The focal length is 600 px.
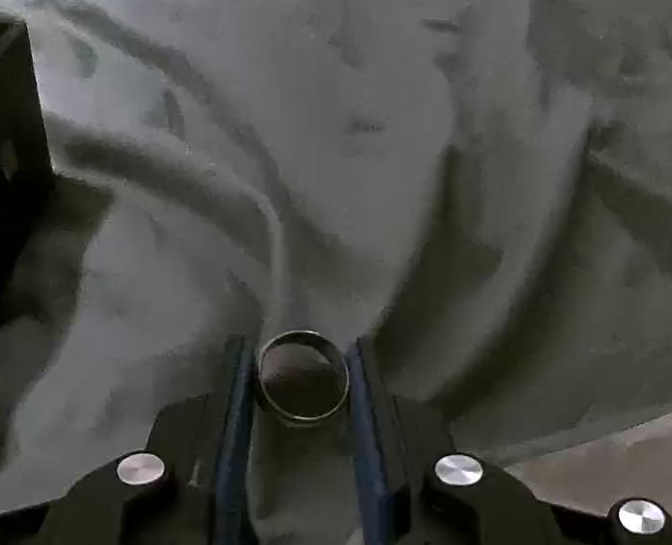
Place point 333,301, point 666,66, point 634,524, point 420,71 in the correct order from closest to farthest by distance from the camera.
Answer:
1. point 634,524
2. point 333,301
3. point 420,71
4. point 666,66

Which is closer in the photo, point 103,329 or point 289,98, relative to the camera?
point 103,329

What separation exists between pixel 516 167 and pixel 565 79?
102 millimetres

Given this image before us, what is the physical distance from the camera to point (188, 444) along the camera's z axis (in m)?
0.09

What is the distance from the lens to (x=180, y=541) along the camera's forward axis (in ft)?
0.23

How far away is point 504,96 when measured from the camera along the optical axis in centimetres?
27.1

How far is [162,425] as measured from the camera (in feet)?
0.31

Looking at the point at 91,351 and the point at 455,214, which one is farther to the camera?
the point at 455,214

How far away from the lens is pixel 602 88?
0.29 metres

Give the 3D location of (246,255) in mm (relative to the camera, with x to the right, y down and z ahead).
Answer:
(-28, -5, 185)

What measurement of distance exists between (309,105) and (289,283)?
0.308ft

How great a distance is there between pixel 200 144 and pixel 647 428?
17.9cm

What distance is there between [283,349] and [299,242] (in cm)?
7.2

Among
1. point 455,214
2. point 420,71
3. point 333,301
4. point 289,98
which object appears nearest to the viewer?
point 333,301

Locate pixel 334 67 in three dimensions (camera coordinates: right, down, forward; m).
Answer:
(0.000, -0.091, 0.255)

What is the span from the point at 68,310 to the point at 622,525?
0.15 metres

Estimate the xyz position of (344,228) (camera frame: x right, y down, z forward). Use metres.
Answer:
(0.003, -0.014, 0.197)

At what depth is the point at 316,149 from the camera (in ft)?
0.71

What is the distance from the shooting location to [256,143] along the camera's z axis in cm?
21.4

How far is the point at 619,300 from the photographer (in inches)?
8.07

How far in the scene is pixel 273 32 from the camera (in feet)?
0.85

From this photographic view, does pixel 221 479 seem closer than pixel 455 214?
Yes

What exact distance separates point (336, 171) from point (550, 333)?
0.09 metres
